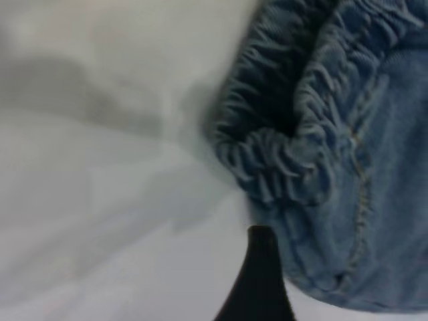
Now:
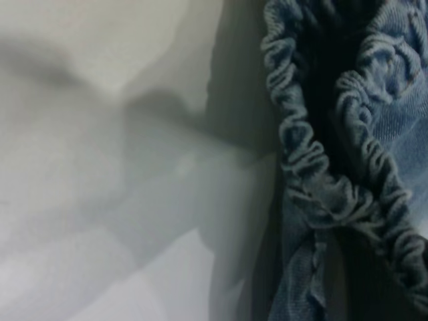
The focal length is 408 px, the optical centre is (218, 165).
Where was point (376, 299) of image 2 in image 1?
on the gripper
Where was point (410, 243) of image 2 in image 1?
moved
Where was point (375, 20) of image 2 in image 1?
out of view
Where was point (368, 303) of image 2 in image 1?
on the gripper
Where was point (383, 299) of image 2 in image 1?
on the gripper
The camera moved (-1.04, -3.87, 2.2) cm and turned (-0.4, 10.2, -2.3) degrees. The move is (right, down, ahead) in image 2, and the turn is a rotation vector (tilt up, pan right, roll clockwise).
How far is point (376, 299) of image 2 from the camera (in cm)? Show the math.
Same point in image 1: it moves with the camera, so can't triangulate
Depth ≈ 8.8 cm
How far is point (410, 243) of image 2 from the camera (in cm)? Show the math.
Same point in image 1: it moved, so can't triangulate
Depth ≈ 10.9 cm
